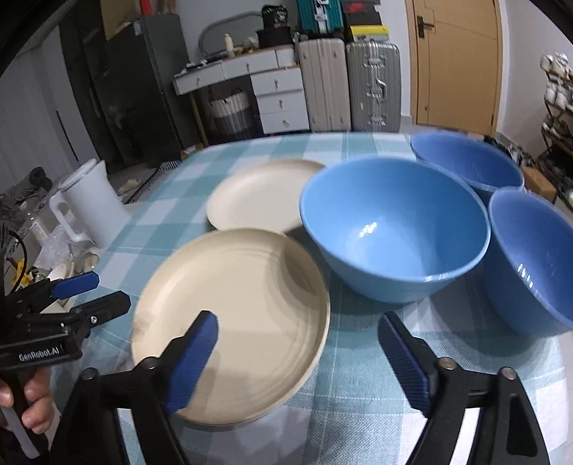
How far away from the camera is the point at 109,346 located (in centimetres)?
22.5

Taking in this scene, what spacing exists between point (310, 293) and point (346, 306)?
0.130 feet

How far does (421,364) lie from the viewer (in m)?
0.063

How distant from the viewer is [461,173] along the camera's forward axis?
31.8 centimetres

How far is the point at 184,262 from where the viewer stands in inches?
10.92

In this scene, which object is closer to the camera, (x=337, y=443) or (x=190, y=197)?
(x=337, y=443)

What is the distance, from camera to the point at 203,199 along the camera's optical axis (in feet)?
1.463

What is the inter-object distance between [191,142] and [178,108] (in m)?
0.389

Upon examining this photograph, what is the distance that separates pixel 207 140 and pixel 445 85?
96.98 inches

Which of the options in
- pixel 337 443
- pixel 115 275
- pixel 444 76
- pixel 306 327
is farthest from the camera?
pixel 444 76

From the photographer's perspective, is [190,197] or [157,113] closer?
[190,197]

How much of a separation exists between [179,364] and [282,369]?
135mm

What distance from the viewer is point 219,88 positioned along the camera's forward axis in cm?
191.1

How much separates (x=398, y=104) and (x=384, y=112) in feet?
0.459

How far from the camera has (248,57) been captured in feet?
4.772

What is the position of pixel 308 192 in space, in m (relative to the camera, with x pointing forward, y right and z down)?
(0.229, 0.022, -0.039)

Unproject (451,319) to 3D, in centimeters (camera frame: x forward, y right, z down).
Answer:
(19.1, 17.0, 8.8)

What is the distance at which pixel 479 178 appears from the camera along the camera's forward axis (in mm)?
296

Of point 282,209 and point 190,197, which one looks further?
point 190,197

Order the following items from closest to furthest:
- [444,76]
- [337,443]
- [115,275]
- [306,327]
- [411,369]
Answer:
[411,369] < [337,443] < [306,327] < [115,275] < [444,76]

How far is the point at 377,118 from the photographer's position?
159.4cm

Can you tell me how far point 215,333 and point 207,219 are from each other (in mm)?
310

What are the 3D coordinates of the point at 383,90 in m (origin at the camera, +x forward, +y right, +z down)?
(1.426, 0.690, -1.067)
